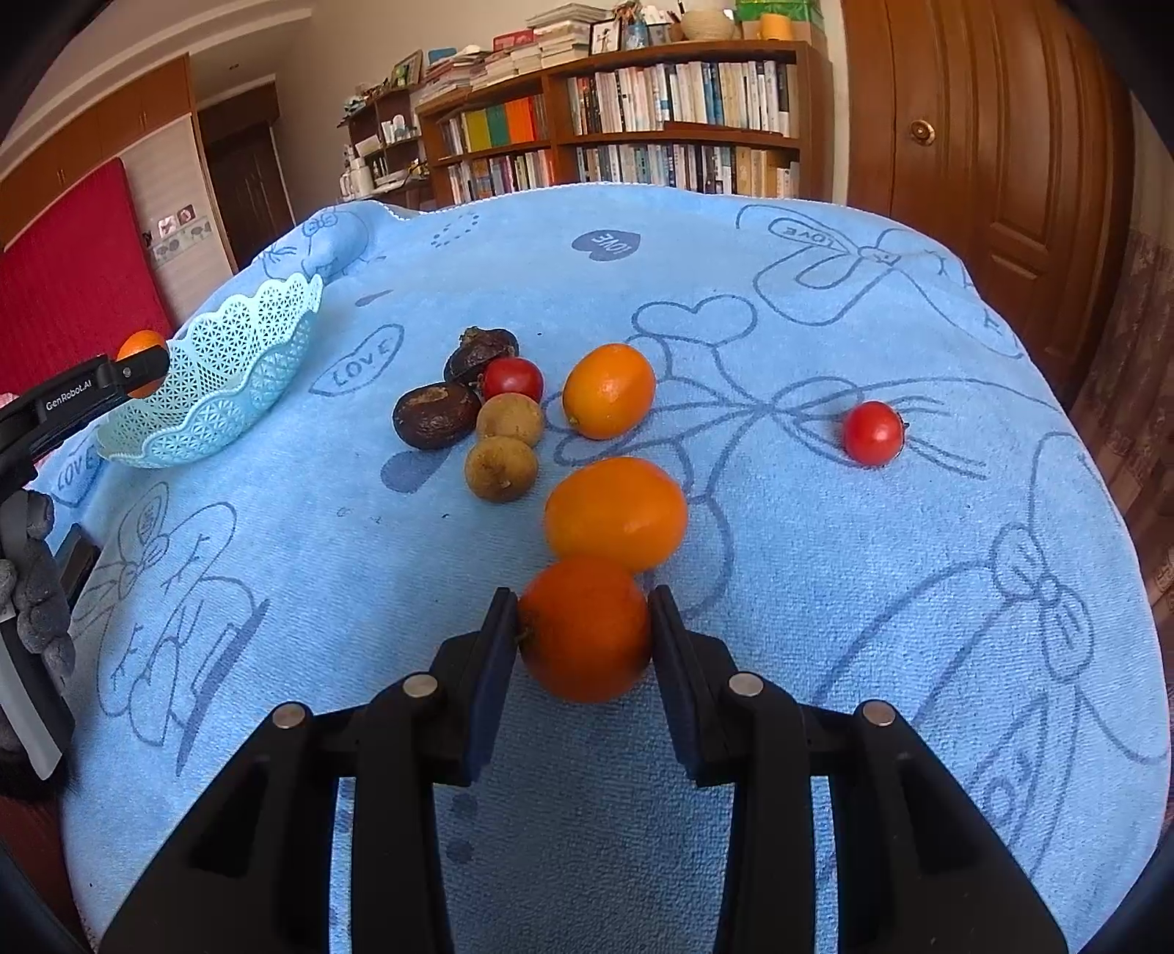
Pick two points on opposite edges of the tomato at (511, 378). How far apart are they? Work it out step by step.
Physical size: about 2.8 cm
Endpoints: (484, 378), (543, 379)
Apparent size = sqrt((543 - 484)^2 + (379 - 378)^2) = 59 px
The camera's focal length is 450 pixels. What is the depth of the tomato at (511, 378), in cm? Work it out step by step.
Depth = focal length * physical size / apparent size = 450 * 2.8 / 59 = 21.4 cm
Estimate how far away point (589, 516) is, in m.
0.13
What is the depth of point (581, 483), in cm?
13.7
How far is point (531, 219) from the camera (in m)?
0.43
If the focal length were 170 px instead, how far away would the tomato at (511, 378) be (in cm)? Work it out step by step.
Depth = focal length * physical size / apparent size = 170 * 2.8 / 59 = 8.1 cm
